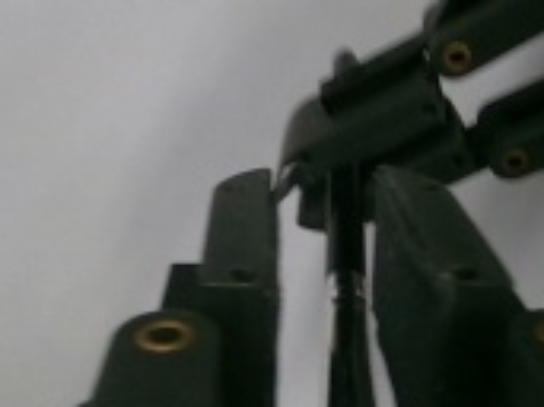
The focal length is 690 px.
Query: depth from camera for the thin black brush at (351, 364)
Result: That's 9.3 cm.
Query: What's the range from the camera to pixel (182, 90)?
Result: Looks like 22.9 cm.
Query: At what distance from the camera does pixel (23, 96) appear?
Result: Roughly 23.0 cm from the viewpoint.
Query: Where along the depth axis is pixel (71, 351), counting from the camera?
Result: Roughly 20.0 cm.
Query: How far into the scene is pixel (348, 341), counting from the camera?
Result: Somewhere near 9.6 cm.
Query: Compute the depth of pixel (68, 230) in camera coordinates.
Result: Pixel (68, 230) sits about 21.3 cm away.
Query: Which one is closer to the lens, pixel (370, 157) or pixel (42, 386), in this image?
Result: It looks like pixel (370, 157) is nearer.
